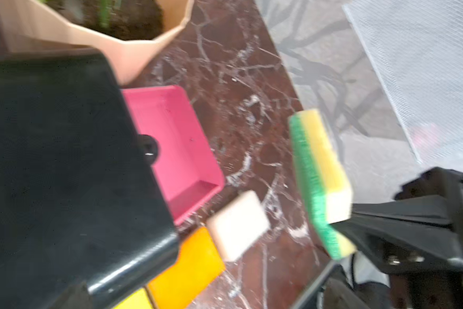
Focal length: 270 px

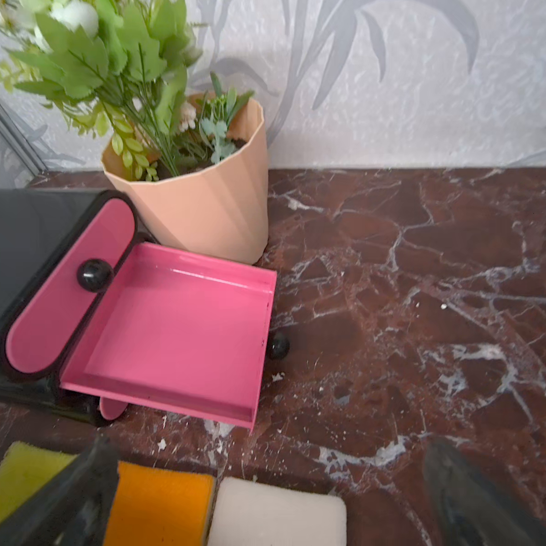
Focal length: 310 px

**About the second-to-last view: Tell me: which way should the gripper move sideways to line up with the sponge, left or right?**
right

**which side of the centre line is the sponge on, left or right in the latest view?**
left

